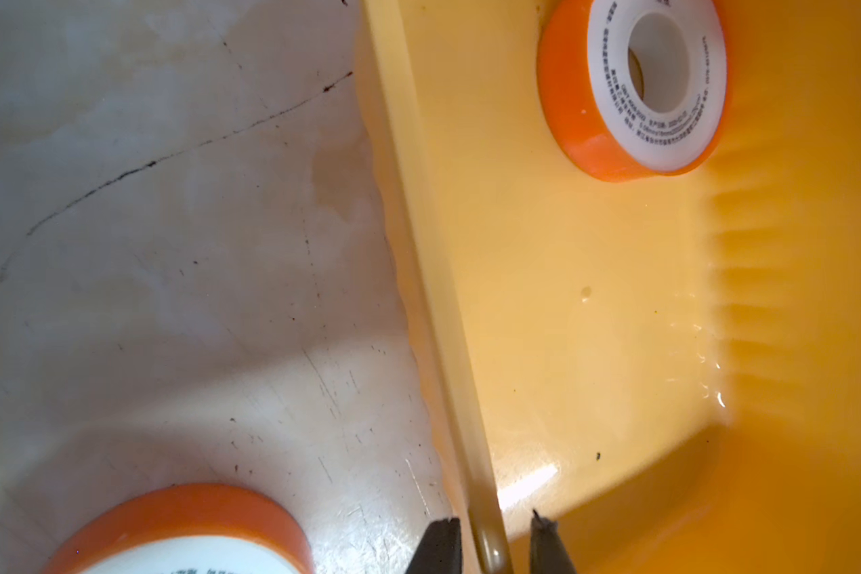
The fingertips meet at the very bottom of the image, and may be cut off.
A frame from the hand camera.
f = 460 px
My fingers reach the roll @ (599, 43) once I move 35 millimetres right, 89 millimetres up and 94 millimetres forward.
